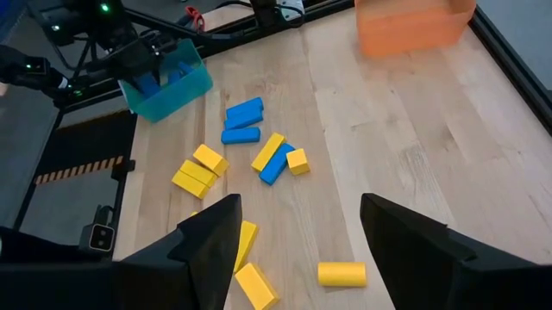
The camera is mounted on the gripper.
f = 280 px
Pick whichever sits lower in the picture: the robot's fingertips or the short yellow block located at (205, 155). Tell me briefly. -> In the picture, the robot's fingertips appear lower than the short yellow block located at (205, 155).
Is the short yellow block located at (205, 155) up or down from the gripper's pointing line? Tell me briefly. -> Shift down.
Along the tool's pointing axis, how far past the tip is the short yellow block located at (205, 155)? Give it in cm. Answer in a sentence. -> The along-axis distance from the fingertips to the short yellow block located at (205, 155) works out to 38.1 cm.
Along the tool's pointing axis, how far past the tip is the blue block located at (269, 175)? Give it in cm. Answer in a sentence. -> The along-axis distance from the fingertips to the blue block located at (269, 175) works out to 33.0 cm.
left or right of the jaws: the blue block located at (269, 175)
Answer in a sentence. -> Relative to my fingers, the blue block located at (269, 175) is on my left.
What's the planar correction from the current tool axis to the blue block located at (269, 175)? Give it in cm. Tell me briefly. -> You'd move 2.4 cm to the left and 13.8 cm down.
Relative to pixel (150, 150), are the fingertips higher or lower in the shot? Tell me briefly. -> In the shot, the fingertips appear lower than pixel (150, 150).
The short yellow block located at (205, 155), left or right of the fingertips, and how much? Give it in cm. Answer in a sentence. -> Laterally, the short yellow block located at (205, 155) lies away from the gripper tips by 14.1 cm to the left.
